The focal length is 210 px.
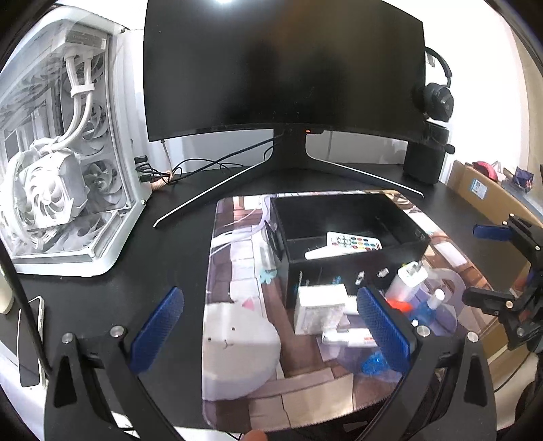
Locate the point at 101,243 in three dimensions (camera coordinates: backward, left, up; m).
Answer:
(-0.252, 0.269, -0.029)

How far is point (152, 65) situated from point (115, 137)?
0.146 metres

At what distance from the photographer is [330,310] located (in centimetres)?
16.0

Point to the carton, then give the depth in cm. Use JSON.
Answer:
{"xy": [319, 305], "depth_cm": 15.5}

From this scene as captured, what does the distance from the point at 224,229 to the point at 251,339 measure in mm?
190

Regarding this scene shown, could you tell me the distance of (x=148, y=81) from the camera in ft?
0.845

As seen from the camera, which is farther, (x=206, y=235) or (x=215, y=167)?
(x=215, y=167)

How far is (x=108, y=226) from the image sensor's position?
0.282 meters

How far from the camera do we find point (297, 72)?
29.5 cm

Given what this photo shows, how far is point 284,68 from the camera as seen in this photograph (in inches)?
11.38

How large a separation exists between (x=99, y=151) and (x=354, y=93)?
1.641 feet

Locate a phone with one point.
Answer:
(27, 356)

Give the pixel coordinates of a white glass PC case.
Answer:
(61, 169)

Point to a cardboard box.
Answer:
(475, 189)

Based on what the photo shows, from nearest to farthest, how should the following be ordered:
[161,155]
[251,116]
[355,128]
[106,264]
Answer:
1. [106,264]
2. [251,116]
3. [355,128]
4. [161,155]

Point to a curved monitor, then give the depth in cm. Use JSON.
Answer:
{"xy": [281, 68], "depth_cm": 28.9}

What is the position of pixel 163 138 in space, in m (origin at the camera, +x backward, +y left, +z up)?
(-0.328, 0.199, 0.163)

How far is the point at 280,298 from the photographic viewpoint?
224 millimetres

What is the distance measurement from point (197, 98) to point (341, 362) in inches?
16.72

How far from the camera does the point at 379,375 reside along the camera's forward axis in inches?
5.42

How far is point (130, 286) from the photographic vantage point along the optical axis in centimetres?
22.8

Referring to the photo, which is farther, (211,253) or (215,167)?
(215,167)
